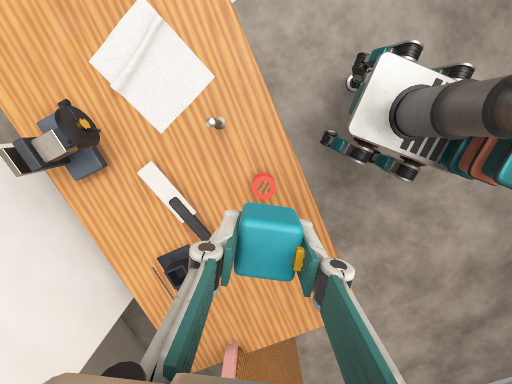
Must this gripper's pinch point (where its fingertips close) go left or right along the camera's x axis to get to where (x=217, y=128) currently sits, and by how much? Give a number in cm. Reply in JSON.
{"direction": "left", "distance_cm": 11.5}

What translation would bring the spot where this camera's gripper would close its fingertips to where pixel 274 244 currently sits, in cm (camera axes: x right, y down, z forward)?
(0.4, -0.2, -2.3)

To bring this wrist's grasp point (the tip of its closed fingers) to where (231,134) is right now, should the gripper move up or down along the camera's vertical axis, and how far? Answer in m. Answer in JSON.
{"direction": "up", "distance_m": 0.196}

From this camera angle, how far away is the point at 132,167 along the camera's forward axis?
716 millimetres

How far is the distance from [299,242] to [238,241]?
1.46 inches

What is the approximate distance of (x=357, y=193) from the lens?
155.7 centimetres

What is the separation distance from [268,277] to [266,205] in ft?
0.16

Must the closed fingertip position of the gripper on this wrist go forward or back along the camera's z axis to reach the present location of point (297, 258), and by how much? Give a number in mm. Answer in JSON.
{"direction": "back", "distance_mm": 25}

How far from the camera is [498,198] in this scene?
5.102ft

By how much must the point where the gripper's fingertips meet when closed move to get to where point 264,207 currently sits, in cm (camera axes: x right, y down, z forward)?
(-0.2, -2.3, 0.1)

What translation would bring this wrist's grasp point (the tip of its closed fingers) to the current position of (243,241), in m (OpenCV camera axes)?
(-0.015, -0.004, -0.023)

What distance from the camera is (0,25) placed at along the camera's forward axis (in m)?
0.62

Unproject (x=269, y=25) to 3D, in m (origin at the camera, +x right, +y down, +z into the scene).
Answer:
(0.073, -0.899, 1.311)

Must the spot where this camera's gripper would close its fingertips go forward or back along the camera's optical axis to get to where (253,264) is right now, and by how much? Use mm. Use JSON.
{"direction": "back", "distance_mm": 19}

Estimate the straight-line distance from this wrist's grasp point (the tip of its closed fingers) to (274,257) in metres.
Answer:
0.02

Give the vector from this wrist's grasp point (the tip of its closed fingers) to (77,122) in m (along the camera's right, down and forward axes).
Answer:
(-0.408, -0.190, 0.376)

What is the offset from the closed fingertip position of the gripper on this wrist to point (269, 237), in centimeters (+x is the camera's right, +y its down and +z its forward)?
(0.1, -0.6, -2.4)

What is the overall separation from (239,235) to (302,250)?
0.04 meters

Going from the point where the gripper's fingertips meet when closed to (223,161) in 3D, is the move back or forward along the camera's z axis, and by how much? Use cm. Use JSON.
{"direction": "forward", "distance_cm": 53.9}

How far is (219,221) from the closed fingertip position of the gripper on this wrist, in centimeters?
60.5
